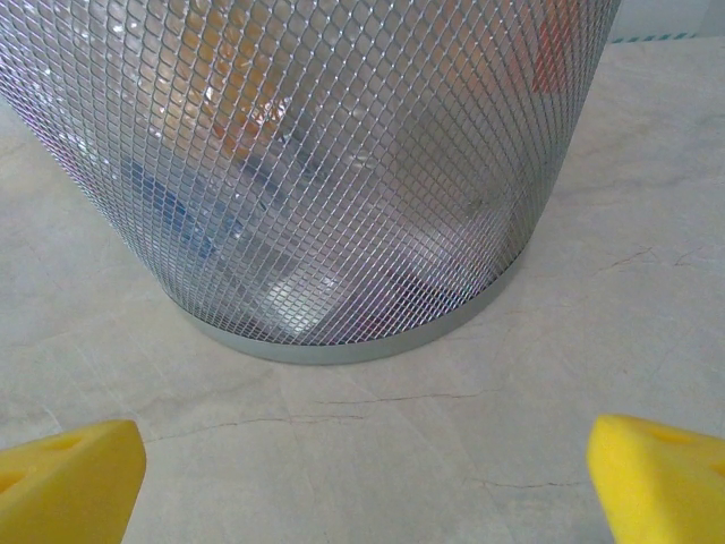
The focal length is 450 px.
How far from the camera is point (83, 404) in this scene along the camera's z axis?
193 mm

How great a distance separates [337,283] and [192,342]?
0.308 ft

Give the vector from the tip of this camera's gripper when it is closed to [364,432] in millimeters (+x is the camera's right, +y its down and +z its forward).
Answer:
(1, 26, 79)

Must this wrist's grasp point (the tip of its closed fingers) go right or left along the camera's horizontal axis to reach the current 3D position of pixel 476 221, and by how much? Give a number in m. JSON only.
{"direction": "right", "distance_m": 0.038}

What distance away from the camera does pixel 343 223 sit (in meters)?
0.130

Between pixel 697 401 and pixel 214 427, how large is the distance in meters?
0.186

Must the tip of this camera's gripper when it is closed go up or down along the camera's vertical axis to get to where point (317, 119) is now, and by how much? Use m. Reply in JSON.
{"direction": "up", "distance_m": 0.071}

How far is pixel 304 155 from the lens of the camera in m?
0.111

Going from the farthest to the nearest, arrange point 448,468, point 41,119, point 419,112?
point 448,468
point 41,119
point 419,112

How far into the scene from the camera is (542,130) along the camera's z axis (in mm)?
135

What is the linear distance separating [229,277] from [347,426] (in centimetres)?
7.4

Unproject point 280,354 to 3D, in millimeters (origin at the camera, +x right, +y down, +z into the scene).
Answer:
(-33, 35, 191)

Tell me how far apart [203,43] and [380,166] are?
0.160 feet

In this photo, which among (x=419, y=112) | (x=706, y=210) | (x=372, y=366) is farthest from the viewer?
(x=706, y=210)

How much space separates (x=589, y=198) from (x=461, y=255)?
0.420 feet

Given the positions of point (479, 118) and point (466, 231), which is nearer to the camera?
point (479, 118)

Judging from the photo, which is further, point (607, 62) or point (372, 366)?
point (607, 62)

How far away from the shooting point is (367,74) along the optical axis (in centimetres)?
9.5

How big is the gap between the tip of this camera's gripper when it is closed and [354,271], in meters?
0.067

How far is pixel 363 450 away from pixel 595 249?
149mm

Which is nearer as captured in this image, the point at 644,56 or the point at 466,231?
the point at 466,231

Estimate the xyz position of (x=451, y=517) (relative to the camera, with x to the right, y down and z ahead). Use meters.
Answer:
(0.032, 0.082, 0.149)

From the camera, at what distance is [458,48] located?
0.096 metres

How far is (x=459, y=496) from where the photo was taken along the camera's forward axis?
0.153 m

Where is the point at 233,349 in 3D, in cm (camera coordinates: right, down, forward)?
(-5.6, 3.5, 20.4)

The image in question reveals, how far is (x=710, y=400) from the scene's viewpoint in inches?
6.50

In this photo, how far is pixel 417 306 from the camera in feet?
0.566
